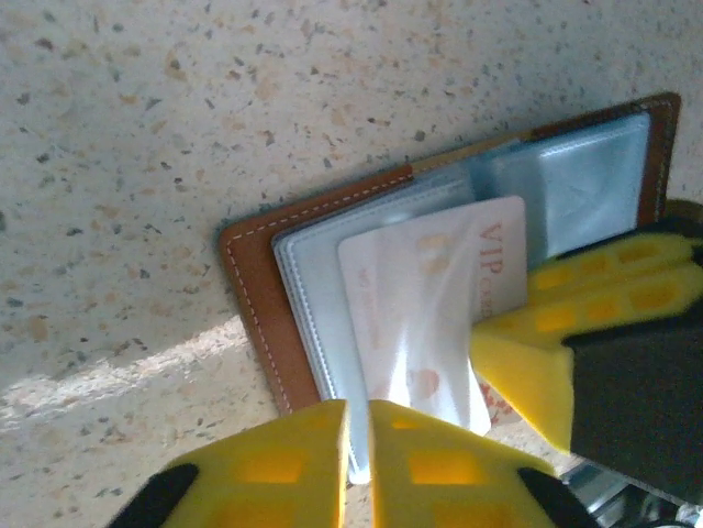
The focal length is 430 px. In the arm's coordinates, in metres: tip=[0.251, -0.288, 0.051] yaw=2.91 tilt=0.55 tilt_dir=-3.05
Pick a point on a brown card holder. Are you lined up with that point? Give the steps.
Brown card holder: at (258, 298)
Going straight down, the gripper lands at: (298, 354)
Offset right in the picture ≈ -0.009 m
Offset up in the picture ≈ 0.018 m
Picture right, in the arm's axes = (cos(yaw), sin(yaw)) = (cos(2.91), sin(2.91)) = (-0.973, 0.230)
Picture up, in the arm's axes = (-sin(yaw), cos(yaw)) = (-0.230, -0.973)
Move = offset right * picture right + offset up * picture up = -0.009 * (-0.973, 0.230) + 0.018 * (-0.230, -0.973) = (0.005, -0.020) m
Target = tip + move = (0.251, -0.288) + (0.005, -0.020) = (0.256, -0.308) m
Length of the move = sqrt(0.005^2 + (-0.020)^2) = 0.021 m
Lined up (within 0.02 m)? 0.021 >= 0.02, so no
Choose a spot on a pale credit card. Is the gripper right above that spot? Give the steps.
Pale credit card: at (423, 303)
Going straight down, the gripper lands at: (298, 354)
Offset right in the picture ≈ 0.036 m
Offset up in the picture ≈ 0.012 m
Picture right, in the arm's axes = (cos(yaw), sin(yaw)) = (cos(2.91), sin(2.91)) = (-0.973, 0.230)
Picture up, in the arm's axes = (-sin(yaw), cos(yaw)) = (-0.230, -0.973)
Move = offset right * picture right + offset up * picture up = 0.036 * (-0.973, 0.230) + 0.012 * (-0.230, -0.973) = (-0.038, -0.003) m
Target = tip + move = (0.251, -0.288) + (-0.038, -0.003) = (0.213, -0.291) m
Length of the move = sqrt((-0.038)^2 + (-0.003)^2) = 0.038 m
Lined up (within 0.02 m)? 0.038 >= 0.02, so no
